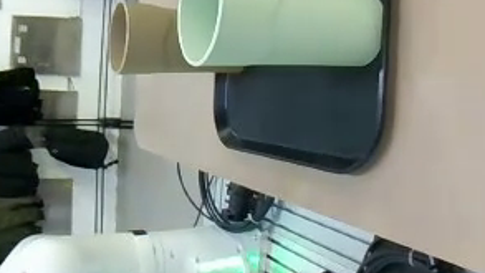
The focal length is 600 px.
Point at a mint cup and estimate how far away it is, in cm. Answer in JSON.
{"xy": [244, 14], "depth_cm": 41.9}
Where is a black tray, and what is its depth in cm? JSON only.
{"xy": [313, 116], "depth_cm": 59.3}
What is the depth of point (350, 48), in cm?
47.8
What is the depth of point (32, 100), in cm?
390.3
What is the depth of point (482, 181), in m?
0.396
